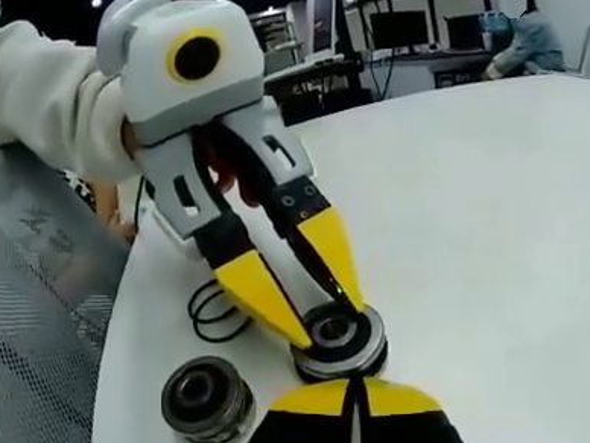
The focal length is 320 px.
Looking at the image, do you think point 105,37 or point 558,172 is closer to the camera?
point 105,37

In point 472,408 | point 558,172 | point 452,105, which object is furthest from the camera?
point 452,105

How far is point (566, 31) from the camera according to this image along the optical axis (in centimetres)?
127.4

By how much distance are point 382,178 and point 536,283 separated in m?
0.182

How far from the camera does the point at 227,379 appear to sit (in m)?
0.121

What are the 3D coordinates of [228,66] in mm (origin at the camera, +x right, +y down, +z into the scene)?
(-35, -76, 144)

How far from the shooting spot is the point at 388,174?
0.299 meters

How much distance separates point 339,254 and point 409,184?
160 mm

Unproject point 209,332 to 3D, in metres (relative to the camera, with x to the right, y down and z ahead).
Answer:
(-0.052, 0.064, 0.177)

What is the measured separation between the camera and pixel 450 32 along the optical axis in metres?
2.623

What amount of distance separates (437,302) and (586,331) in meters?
0.080

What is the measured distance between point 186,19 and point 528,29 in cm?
201.1

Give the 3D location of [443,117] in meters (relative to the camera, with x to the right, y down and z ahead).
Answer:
(0.224, -0.162, 0.440)

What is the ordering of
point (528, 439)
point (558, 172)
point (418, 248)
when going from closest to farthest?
point (528, 439)
point (418, 248)
point (558, 172)

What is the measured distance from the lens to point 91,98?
19.4cm

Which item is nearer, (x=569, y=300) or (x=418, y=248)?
(x=569, y=300)

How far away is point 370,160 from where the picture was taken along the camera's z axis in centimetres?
34.3

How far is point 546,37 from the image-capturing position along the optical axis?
1.187m

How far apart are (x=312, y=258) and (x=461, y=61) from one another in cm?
214.5

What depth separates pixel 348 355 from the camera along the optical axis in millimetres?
116

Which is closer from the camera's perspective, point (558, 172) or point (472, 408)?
point (472, 408)

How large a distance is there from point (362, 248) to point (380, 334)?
91mm

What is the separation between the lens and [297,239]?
145mm
